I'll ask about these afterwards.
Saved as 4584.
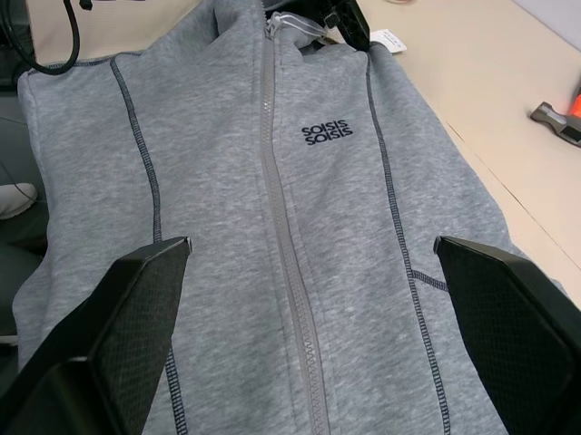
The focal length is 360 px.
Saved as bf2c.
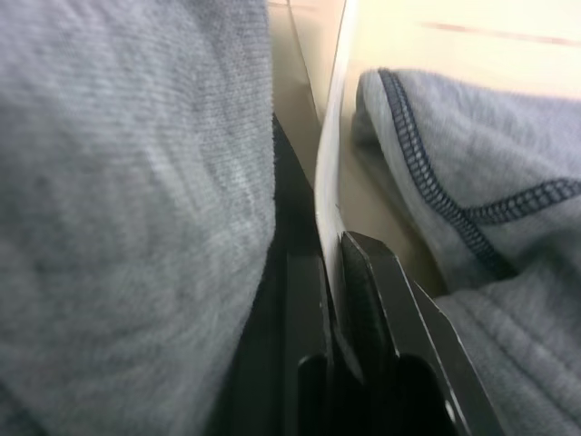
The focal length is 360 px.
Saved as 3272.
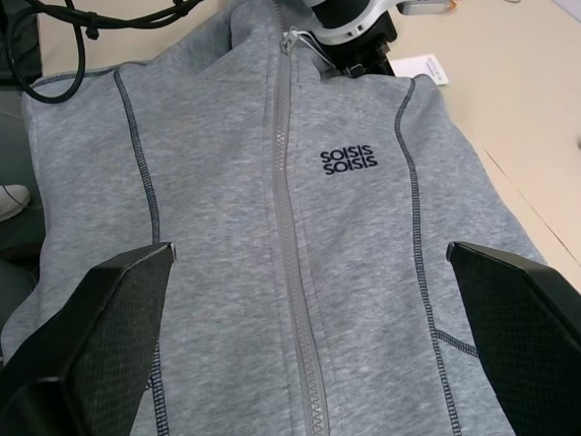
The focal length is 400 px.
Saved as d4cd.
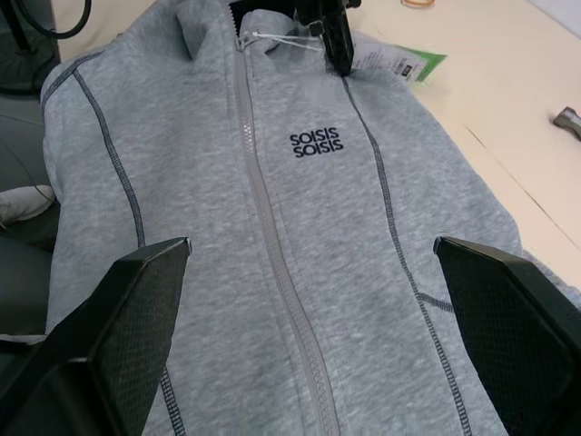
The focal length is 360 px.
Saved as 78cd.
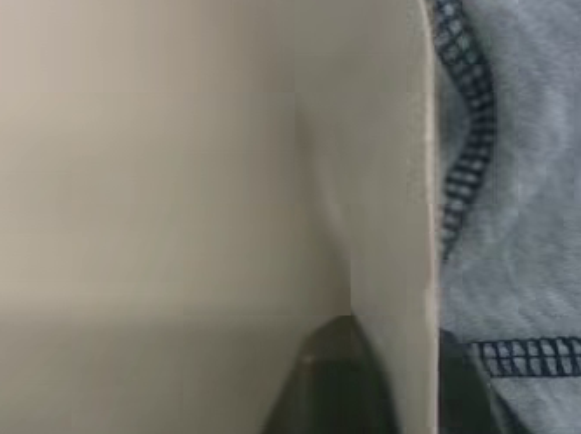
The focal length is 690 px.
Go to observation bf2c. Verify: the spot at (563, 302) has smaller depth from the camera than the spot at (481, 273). Yes
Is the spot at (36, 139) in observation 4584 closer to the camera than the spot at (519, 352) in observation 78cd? No
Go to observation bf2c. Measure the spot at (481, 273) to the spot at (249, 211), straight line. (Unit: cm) 6.5 cm
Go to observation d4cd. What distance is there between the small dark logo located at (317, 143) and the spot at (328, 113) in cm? 3.6 cm
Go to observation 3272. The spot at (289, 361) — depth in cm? 21.8 cm
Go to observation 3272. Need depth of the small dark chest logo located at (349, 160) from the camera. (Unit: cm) 30.6 cm
